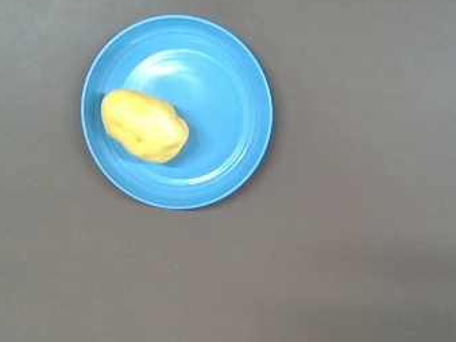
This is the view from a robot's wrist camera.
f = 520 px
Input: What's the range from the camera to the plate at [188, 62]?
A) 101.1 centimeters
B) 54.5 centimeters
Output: B
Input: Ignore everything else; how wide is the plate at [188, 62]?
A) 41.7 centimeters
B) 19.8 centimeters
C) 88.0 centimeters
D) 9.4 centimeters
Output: B
